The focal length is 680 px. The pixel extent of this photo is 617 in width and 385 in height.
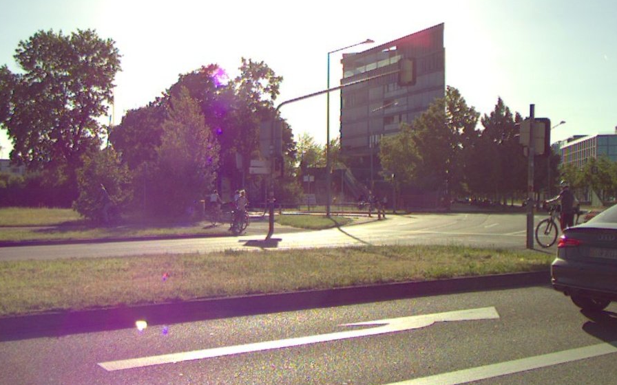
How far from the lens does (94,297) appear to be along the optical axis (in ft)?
22.8

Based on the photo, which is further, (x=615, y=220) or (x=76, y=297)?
(x=615, y=220)

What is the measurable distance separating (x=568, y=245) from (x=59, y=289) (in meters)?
5.49

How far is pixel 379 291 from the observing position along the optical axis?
924cm

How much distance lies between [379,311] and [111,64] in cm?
7249

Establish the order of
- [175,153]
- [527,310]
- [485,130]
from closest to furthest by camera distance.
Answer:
1. [527,310]
2. [175,153]
3. [485,130]

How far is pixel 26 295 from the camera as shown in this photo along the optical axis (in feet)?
22.6

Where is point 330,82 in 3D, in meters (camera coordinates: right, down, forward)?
(0.76, -4.17, 27.01)

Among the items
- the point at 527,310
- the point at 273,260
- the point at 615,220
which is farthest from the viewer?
the point at 273,260

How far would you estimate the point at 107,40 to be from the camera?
75796 mm

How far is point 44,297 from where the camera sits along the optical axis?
680cm

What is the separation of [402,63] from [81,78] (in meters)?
53.0

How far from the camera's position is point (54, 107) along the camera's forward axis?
7115 cm

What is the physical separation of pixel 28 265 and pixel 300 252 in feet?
16.1

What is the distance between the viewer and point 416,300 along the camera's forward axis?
8724 millimetres

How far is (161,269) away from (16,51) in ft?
231

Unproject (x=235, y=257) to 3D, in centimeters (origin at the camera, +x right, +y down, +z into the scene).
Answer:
(-128, 106, 1149)

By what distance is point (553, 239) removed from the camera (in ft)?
25.8

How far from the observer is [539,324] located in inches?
301

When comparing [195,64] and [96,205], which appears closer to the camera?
[96,205]

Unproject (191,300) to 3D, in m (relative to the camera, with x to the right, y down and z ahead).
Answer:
(-1.31, 1.15, 7.45)

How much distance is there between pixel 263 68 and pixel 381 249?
59.8m

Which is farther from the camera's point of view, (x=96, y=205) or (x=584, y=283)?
(x=96, y=205)
